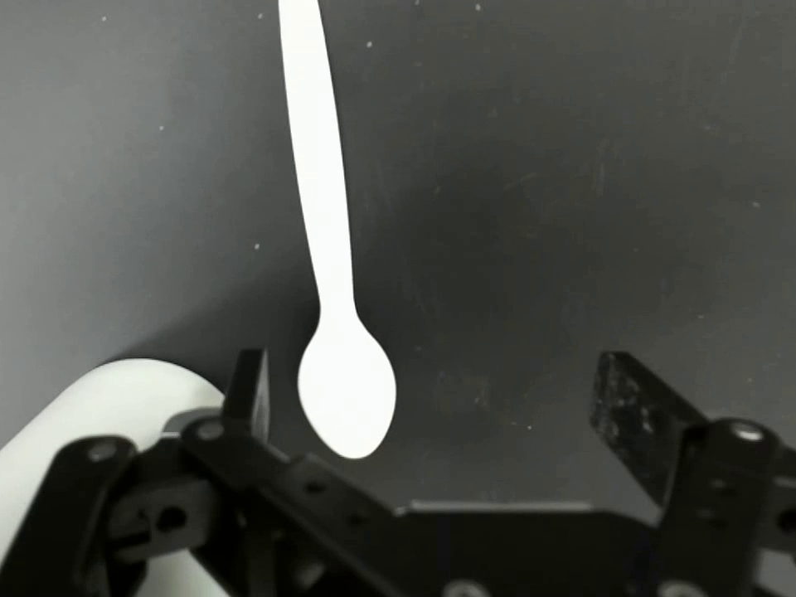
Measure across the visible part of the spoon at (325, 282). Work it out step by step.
Actual size ≈ 12.9 cm
Opposite edges: (282, 65), (361, 458)
Size in the image = √((361 - 282)² + (458 - 65)²) = 401 px
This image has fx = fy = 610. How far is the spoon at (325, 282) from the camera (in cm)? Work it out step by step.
Depth = focal length × actual size / size in the image = 610 × 12.9 / 401 = 19.6 cm
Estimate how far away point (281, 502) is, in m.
0.09
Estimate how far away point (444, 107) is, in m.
0.17
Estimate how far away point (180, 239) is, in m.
0.19
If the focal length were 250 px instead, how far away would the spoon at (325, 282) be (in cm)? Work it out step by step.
Depth = focal length × actual size / size in the image = 250 × 12.9 / 401 = 8.0 cm
